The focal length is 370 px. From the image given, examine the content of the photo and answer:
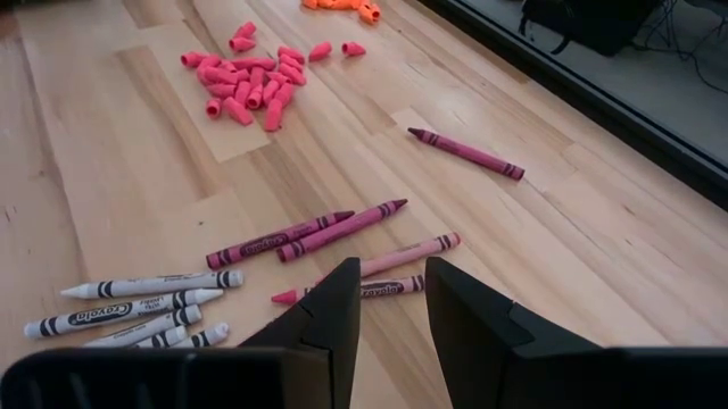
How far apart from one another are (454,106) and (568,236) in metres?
0.142

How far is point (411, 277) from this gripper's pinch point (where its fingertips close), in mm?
105

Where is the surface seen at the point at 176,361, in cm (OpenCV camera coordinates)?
(-1.7, 1.5, 3.4)

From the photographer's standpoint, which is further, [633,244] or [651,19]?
[651,19]

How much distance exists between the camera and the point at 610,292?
0.715 feet

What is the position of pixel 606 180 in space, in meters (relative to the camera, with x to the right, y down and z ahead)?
(0.184, -0.020, 0.277)

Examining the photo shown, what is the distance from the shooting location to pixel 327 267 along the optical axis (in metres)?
0.214

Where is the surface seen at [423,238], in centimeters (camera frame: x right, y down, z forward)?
(3.8, 1.9, 23.2)

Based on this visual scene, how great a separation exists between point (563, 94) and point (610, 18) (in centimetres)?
207.7

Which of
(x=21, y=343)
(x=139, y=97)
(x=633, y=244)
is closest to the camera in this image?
(x=21, y=343)

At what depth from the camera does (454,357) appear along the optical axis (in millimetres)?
82

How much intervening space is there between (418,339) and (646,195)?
211 millimetres

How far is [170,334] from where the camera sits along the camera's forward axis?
181 millimetres

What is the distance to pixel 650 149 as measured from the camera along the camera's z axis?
29.4 cm

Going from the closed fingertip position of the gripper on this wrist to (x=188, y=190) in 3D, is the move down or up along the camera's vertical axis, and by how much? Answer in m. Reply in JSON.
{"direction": "up", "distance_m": 0.030}

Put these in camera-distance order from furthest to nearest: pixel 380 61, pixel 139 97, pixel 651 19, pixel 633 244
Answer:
pixel 651 19
pixel 380 61
pixel 139 97
pixel 633 244

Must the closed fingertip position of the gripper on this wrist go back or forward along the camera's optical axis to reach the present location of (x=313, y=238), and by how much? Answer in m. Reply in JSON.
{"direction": "forward", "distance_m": 0.110}

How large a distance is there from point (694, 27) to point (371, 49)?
2800 millimetres

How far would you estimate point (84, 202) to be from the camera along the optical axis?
0.230 m

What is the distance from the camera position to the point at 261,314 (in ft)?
0.639

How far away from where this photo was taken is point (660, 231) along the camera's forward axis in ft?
0.821

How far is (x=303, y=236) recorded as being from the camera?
222 millimetres

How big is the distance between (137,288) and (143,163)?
3.90 inches

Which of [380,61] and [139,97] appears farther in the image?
[380,61]

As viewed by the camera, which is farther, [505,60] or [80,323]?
[505,60]

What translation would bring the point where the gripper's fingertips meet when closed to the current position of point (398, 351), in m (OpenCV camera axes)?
(0.008, 0.055, 0.079)
